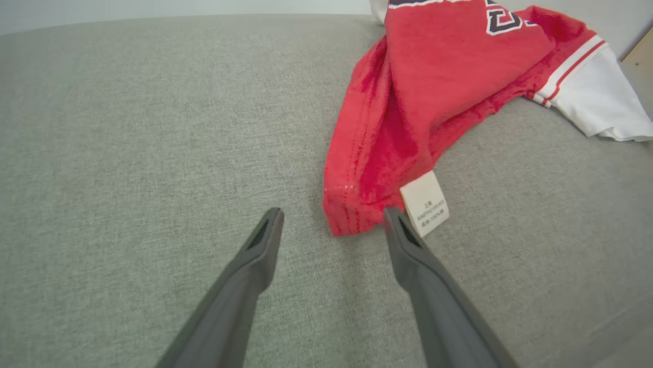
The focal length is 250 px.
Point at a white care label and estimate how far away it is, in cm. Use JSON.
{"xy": [425, 203], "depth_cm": 14.0}
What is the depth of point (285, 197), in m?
0.139
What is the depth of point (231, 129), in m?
0.164
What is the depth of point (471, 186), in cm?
16.3
